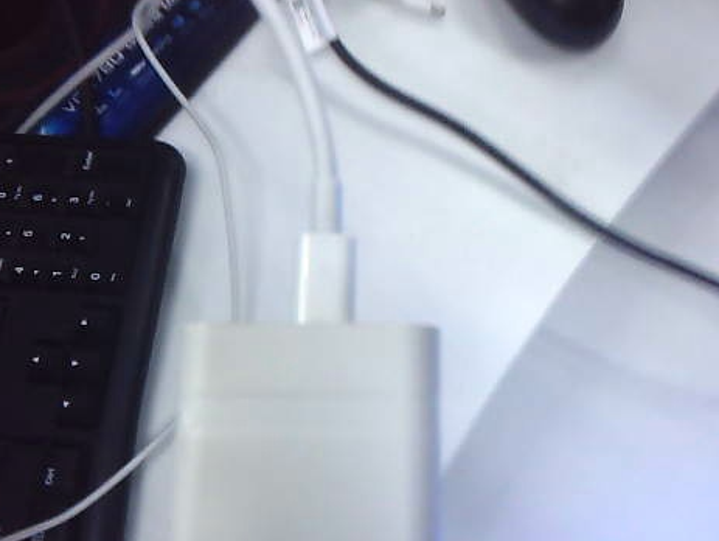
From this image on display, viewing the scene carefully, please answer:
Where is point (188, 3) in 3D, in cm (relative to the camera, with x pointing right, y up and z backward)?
(-9.8, 15.3, -42.1)

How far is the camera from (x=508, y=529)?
1.175 ft

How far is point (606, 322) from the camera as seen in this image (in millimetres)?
390

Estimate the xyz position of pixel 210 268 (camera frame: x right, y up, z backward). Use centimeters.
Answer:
(-7.8, 0.1, -37.2)

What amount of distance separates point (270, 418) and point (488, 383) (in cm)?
27.6

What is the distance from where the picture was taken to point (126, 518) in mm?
327

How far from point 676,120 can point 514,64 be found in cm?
9.2

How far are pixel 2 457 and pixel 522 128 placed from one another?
0.299 metres

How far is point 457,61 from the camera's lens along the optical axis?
403 millimetres

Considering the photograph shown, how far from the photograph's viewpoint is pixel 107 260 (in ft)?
1.107

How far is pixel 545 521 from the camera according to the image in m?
0.358

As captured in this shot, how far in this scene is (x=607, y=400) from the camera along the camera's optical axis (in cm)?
37.6

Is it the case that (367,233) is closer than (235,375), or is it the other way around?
(235,375)

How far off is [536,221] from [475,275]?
1.70 inches

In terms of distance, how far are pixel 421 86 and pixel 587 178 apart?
0.105 m

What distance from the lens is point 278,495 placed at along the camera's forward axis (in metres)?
0.070

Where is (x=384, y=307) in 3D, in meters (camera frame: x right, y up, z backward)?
(0.013, -0.018, -0.355)

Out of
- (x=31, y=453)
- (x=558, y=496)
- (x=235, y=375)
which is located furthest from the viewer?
(x=558, y=496)

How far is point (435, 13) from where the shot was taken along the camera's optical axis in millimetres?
414

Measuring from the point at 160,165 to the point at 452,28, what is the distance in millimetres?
183

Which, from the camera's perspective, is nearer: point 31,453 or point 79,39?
point 31,453

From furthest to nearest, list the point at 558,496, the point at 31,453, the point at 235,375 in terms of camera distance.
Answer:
the point at 558,496 → the point at 31,453 → the point at 235,375

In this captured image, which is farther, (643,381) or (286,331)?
(643,381)
